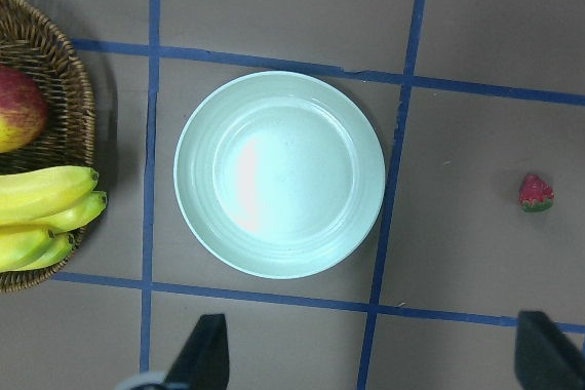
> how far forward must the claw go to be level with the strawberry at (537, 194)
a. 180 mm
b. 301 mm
b
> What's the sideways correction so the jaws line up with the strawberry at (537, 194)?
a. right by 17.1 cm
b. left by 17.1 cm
a
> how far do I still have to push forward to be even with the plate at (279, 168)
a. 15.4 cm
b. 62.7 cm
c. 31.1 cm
c
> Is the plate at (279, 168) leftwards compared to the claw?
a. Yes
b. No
a
